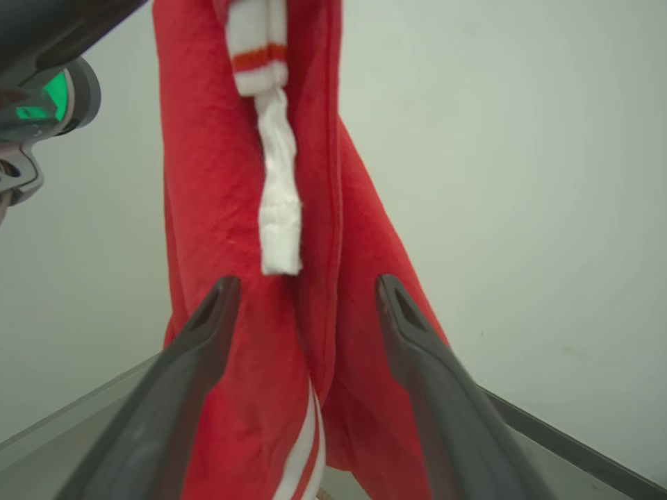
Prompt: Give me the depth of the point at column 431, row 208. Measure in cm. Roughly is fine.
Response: around 59cm

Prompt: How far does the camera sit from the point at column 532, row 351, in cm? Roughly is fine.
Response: around 53cm

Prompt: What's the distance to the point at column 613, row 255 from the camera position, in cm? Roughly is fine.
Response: around 41cm

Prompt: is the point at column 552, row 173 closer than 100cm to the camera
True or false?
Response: true

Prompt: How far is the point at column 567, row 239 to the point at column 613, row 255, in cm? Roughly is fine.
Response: around 5cm

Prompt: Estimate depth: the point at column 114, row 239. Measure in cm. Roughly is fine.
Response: around 57cm

